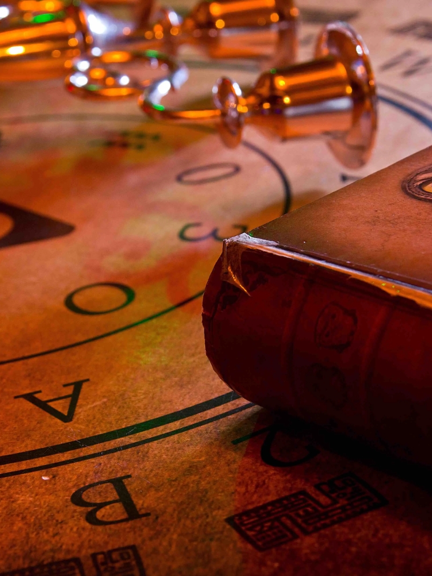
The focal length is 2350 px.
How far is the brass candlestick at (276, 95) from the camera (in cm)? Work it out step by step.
Edge pixels: (139, 97), (375, 135)
Actual span ≈ 7.8 cm
Span in the image = √((375 - 139)² + (135 - 97)²) = 239 px
Depth = focal length · actual span / span in the image = 2350 · 7.8 / 239 = 76.7 cm
